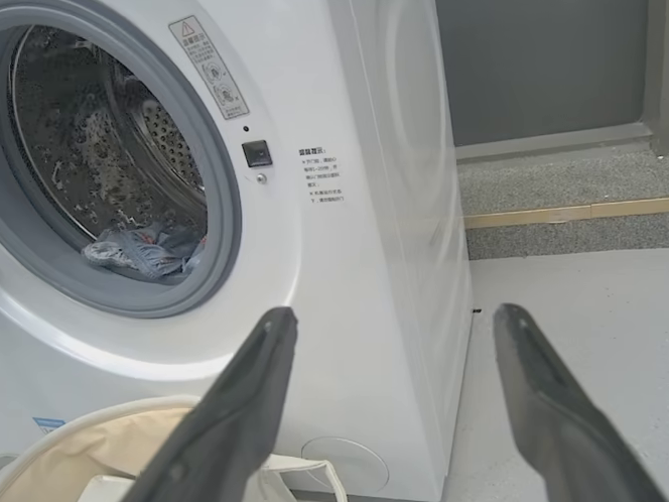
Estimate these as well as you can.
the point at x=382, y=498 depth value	0.625 metres
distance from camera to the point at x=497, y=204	1.071 metres
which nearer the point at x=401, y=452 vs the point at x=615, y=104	the point at x=401, y=452
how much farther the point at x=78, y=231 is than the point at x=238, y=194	0.177 metres
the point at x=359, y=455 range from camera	0.571 metres
